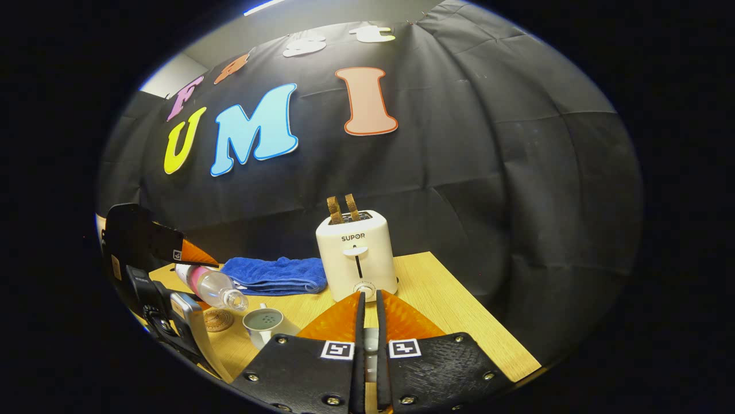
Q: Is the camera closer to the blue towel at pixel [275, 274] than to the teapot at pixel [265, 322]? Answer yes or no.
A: no
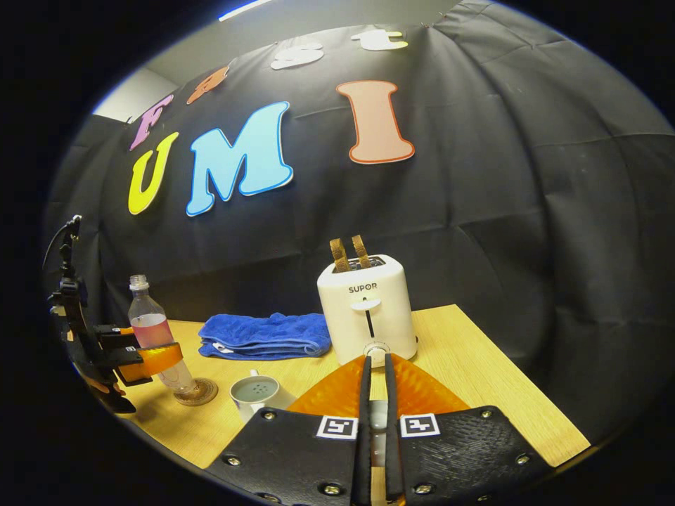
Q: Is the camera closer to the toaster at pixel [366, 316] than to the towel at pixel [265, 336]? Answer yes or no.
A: yes
